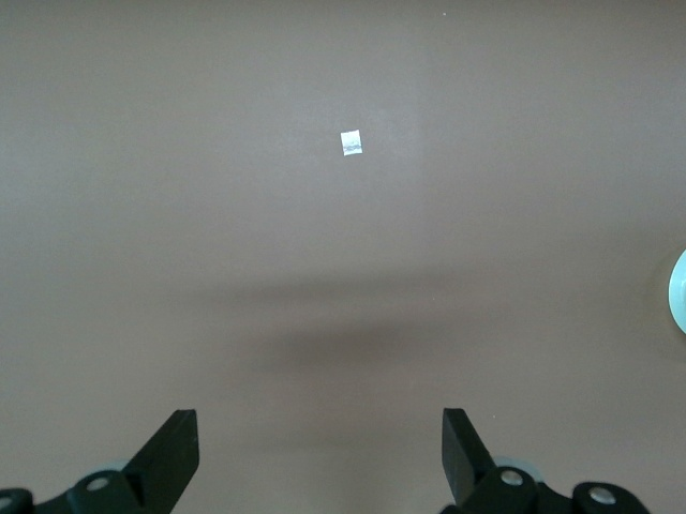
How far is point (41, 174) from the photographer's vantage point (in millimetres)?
545

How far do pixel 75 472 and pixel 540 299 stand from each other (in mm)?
725

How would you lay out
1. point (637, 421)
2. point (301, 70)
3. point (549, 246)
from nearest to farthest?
point (301, 70), point (549, 246), point (637, 421)

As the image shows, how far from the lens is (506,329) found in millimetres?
583

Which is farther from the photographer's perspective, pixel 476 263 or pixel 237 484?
pixel 237 484

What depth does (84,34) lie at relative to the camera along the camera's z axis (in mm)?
520

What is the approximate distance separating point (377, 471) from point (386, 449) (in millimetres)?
39

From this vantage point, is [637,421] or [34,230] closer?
[34,230]

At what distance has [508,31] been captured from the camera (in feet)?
1.72

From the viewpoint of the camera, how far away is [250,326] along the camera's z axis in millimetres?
580

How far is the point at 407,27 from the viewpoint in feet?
1.71

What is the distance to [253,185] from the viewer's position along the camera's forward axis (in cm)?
55.0

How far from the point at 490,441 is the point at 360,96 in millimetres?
523

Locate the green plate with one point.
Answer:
(677, 291)

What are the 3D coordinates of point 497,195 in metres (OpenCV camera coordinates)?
(0.203, -0.089, 0.554)

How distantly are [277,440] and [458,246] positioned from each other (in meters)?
0.38

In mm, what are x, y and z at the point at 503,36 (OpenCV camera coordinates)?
(199, -286, 524)

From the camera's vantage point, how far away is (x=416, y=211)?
21.91 inches
